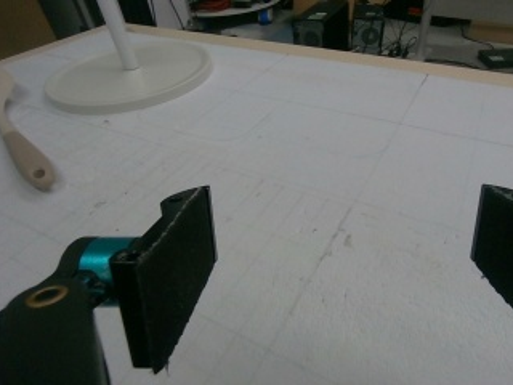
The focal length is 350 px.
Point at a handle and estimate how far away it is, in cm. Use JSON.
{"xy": [32, 164], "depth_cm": 29.6}
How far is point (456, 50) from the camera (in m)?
2.211
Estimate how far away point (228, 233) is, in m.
0.248
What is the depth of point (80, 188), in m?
0.293
